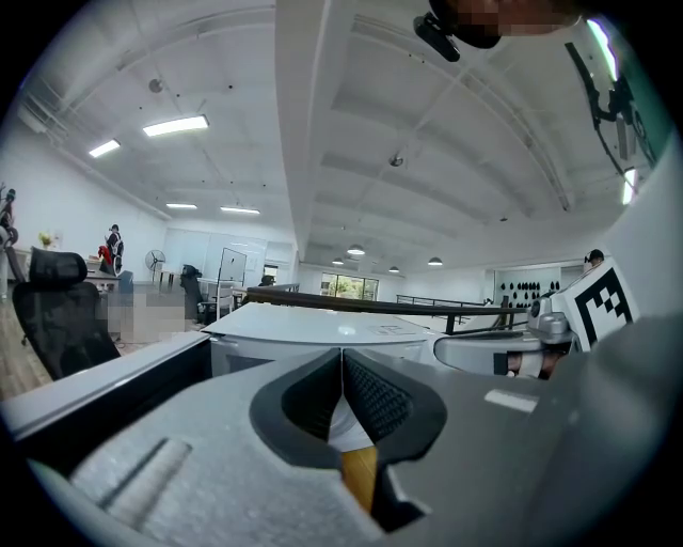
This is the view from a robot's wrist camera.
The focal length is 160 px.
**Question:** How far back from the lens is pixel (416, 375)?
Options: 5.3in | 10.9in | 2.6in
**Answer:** 2.6in

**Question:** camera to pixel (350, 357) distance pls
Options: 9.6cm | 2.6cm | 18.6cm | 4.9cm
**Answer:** 9.6cm

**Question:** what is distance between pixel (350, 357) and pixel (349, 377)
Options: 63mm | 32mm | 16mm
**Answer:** 16mm

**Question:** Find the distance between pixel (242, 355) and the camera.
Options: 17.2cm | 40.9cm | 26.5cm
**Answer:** 17.2cm

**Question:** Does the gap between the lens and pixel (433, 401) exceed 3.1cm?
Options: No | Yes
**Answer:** Yes

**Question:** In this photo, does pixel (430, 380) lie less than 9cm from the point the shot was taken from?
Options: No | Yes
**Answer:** Yes

